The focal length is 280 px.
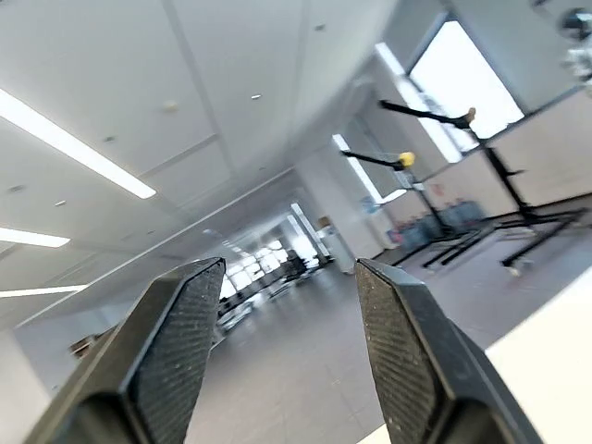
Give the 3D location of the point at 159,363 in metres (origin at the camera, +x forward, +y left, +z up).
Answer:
(0.060, 0.029, -0.026)

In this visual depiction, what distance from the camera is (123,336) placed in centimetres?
5.7

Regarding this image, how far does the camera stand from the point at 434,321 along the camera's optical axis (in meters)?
0.062

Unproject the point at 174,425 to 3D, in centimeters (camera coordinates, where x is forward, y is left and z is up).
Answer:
(6.5, 2.8, -4.3)

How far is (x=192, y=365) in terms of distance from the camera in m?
0.075

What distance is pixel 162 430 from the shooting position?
6.1cm

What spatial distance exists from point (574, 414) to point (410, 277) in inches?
16.05

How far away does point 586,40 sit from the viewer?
128.6 cm

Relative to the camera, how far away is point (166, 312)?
0.063m

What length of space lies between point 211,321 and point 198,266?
19mm

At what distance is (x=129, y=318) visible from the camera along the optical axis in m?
0.062

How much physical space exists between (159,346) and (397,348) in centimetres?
5.4

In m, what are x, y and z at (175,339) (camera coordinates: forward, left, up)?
(0.065, 0.028, -0.023)

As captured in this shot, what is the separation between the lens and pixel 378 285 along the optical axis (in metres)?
0.079

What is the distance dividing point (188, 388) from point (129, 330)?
0.024 m

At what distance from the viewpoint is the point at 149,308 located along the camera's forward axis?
64 mm
